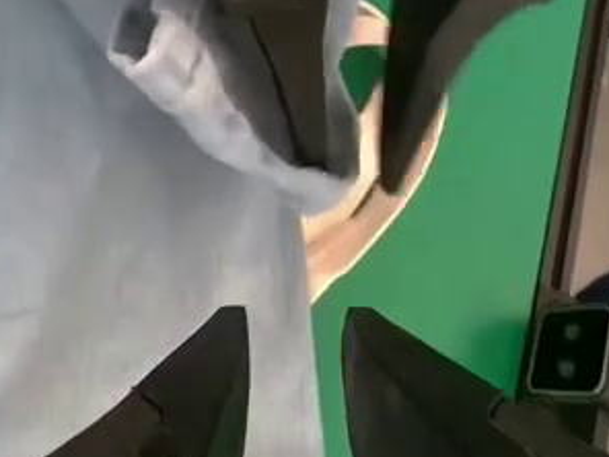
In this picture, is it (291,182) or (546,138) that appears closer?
(291,182)

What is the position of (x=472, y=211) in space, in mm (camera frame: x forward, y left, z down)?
(365, -86, -9)

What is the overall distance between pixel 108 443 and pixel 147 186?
0.774 feet

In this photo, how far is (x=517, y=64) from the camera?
404 mm

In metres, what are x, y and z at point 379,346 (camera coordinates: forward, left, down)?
(0.091, -0.010, 0.016)

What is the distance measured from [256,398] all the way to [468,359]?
0.393ft

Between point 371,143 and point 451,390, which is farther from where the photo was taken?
point 371,143

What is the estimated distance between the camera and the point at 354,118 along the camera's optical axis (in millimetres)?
209

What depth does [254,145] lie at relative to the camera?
0.21 m

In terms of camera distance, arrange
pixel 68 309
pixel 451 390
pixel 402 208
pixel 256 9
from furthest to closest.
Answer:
pixel 402 208 → pixel 68 309 → pixel 256 9 → pixel 451 390

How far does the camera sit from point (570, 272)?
383 millimetres

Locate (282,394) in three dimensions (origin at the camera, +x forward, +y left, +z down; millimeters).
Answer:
(283, 10, 70)

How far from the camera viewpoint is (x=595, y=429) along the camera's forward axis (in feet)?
1.03

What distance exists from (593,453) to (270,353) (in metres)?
0.23

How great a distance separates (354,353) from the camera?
0.10 m

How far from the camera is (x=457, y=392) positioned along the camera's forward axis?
0.08 m

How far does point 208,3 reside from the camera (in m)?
0.18

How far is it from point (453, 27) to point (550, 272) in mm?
211

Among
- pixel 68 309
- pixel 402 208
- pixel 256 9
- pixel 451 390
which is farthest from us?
pixel 402 208

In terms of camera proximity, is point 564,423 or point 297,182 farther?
point 564,423

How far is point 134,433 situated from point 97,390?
209 millimetres

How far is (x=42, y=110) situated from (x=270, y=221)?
0.11 m

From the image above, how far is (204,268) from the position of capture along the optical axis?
0.29 metres
